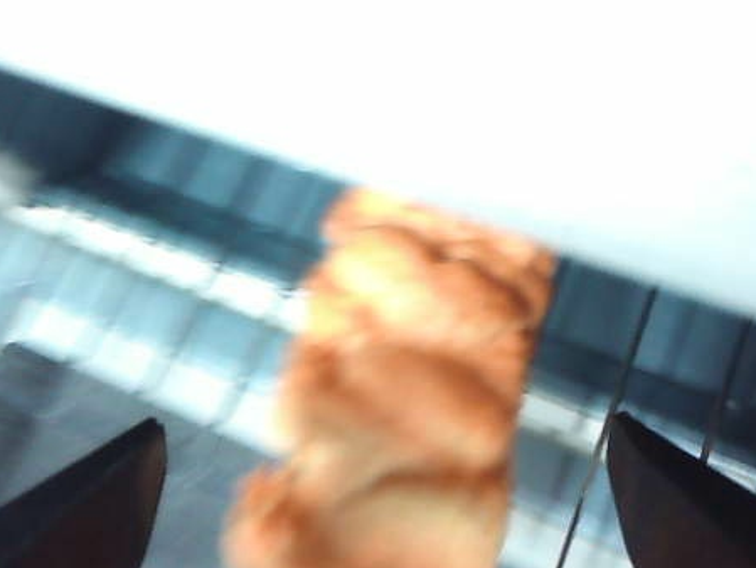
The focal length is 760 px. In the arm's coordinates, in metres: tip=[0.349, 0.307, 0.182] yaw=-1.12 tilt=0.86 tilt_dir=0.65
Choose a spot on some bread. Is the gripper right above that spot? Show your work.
Bread: at (406, 415)
Where the gripper would land: (417, 471)
Gap right in the picture ≈ -0.003 m
Gap up in the picture ≈ 0.010 m
Picture right, in the arm's axes = (cos(yaw), sin(yaw)) = (cos(-1.12), sin(-1.12)) = (0.436, -0.900)
Picture up, in the arm's axes = (-sin(yaw), cos(yaw)) = (0.900, 0.436)
Move = gap right × picture right + gap up × picture up = -0.003 × (0.436, -0.900) + 0.010 × (0.900, 0.436) = (0.008, 0.007) m
Goal = tip + move = (0.349, 0.307) + (0.008, 0.007) = (0.357, 0.314) m
Distance to move = √(0.008² + 0.007²) = 0.011 m
Lined up (within 0.02 m)? 0.011 < 0.02, so yes
